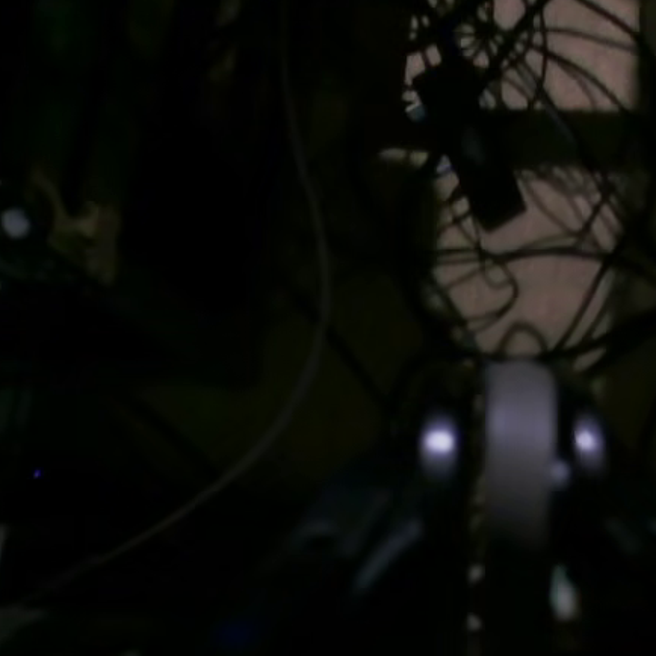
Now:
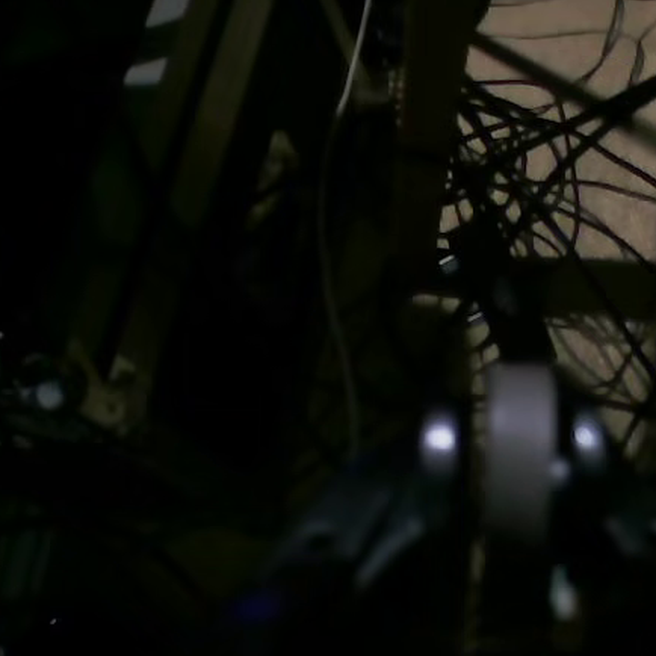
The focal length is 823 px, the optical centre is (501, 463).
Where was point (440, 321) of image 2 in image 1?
[409, 174]
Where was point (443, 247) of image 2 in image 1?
[410, 98]
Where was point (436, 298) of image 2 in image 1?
[404, 152]
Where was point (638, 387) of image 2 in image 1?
[607, 237]
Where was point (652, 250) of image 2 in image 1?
[622, 98]
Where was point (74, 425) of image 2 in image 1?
[43, 261]
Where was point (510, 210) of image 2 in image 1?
[478, 60]
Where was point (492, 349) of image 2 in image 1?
[461, 202]
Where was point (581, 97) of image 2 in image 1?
out of view
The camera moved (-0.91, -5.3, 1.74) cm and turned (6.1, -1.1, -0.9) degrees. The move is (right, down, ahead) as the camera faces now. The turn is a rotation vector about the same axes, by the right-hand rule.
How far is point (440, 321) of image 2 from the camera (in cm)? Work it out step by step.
Same point in image 1: (409, 174)
Lens distortion: small
Without the rotation = (409, 174) rotated by (-6.1, 1.1, 0.9) degrees = (431, 268)
Parallax in y = 268 - 321 = -53 px
Pixels from centre = 268 - 463 = -195 px
Depth = (focal length * move down - pixels from centre * move ahead) / parallax = (823 * (-5.3) - (-195) * 1.74) / (-53) = (-4361.9 - (-339.3)) / (-53) = -4022.6 / (-53) = 75.9 cm
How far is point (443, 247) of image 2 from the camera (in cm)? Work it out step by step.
Same point in image 1: (410, 98)
Lens distortion: small
Without the rotation = (410, 98) rotated by (-6.1, 1.1, 0.9) degrees = (434, 198)
Parallax in y = 198 - 247 = -49 px
Pixels from centre = 198 - 463 = -265 px
Depth = (focal length * move down - pixels from centre * move ahead) / parallax = (823 * (-5.3) - (-265) * 1.74) / (-49) = (-4361.9 - (-461.1)) / (-49) = -3900.8 / (-49) = 79.6 cm
